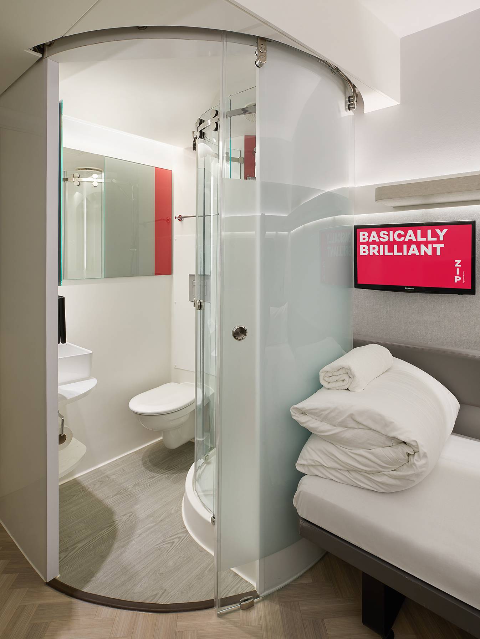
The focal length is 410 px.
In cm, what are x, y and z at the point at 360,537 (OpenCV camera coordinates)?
(43, 78, 148)

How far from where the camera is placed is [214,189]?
6.99ft

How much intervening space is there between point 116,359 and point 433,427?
2199 millimetres

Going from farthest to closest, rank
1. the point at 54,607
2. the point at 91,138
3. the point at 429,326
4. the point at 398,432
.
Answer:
the point at 91,138, the point at 429,326, the point at 54,607, the point at 398,432

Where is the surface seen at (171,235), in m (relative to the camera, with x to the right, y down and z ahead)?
(-0.55, -0.68, 3.29)

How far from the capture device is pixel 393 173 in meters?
2.20

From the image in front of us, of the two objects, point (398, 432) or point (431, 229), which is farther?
point (431, 229)

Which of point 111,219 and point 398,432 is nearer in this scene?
point 398,432

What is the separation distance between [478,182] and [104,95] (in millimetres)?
1940

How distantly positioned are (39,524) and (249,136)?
1.98 metres

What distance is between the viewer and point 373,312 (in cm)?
233

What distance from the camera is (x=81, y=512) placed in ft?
7.95

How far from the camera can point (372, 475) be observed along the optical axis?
5.04ft

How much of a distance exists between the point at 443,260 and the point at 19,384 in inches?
86.7

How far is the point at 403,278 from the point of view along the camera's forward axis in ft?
7.11

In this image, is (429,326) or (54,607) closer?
(54,607)

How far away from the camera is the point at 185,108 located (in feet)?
7.90

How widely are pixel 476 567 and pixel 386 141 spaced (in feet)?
6.44

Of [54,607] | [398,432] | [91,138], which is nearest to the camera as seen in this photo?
[398,432]

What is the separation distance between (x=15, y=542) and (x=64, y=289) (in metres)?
1.48

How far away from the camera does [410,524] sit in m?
1.38

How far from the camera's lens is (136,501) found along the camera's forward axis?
8.33 ft

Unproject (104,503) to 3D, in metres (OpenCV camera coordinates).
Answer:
(-0.83, 1.13, 2.52)
